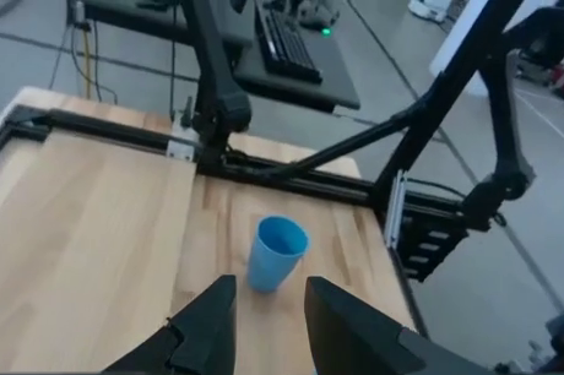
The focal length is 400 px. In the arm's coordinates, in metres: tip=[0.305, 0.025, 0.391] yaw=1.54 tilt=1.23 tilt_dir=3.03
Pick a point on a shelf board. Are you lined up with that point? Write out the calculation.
Shelf board: at (50, 255)
Spot straight below the gripper: below the picture
Gap right in the picture ~ -0.145 m
Gap up in the picture ~ 0.201 m
Picture right, in the arm's axes = (cos(yaw), sin(yaw)) = (cos(1.54), sin(1.54)) = (0.031, 1.000)
Picture up, in the arm's axes = (-sin(yaw), cos(yaw)) = (-1.000, 0.031)
Move = gap right * picture right + gap up * picture up = -0.145 * (0.031, 1.000) + 0.201 * (-1.000, 0.031) = (-0.205, -0.139) m
New position = tip + move = (0.305, 0.025) + (-0.205, -0.139) = (0.100, -0.114) m
Length of the move = sqrt((-0.205)**2 + (-0.139)**2) = 0.248 m
Lined up (within 0.02 m)? 0.248 >= 0.02, so no
